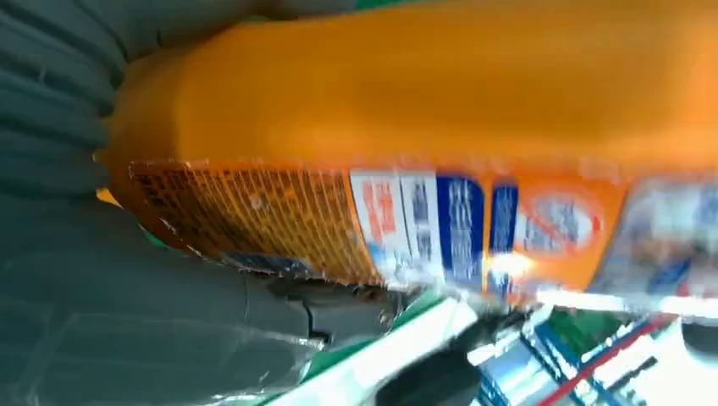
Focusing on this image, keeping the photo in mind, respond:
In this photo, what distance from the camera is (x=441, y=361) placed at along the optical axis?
37.85 inches

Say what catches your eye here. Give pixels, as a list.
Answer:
- label (440, 220)
